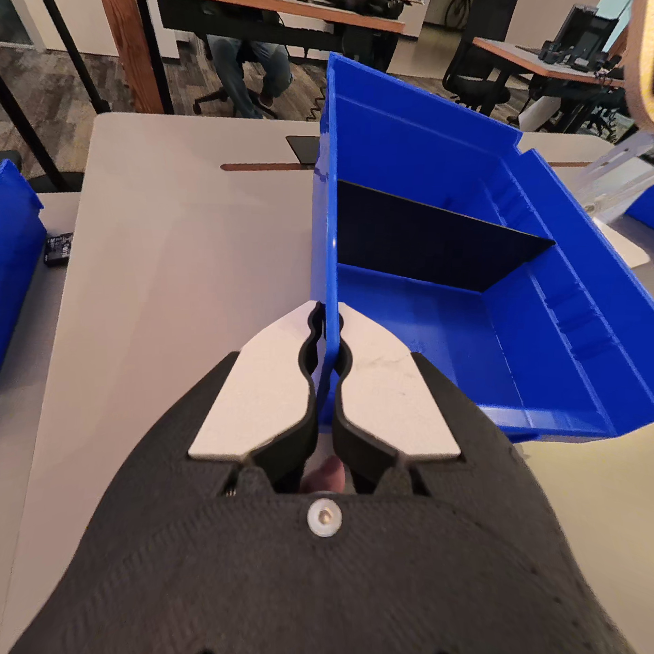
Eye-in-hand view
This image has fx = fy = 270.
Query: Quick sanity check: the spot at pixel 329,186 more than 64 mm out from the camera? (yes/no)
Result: Yes.
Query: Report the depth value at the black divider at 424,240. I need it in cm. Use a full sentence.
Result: The black divider at 424,240 lies at roughly 22 cm from the camera.
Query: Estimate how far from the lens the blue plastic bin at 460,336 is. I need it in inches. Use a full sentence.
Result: Measured from the camera, the blue plastic bin at 460,336 is 10 in away.
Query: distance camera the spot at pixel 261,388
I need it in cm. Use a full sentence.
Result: Seen from the camera, the spot at pixel 261,388 lies at a depth of 8 cm.
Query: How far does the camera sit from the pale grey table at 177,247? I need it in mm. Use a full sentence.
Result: The range from the camera to the pale grey table at 177,247 is 275 mm.
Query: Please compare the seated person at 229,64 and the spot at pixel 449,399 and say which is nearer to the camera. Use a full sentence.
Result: Of the seated person at 229,64 and the spot at pixel 449,399, the lower depth value goes to the spot at pixel 449,399.
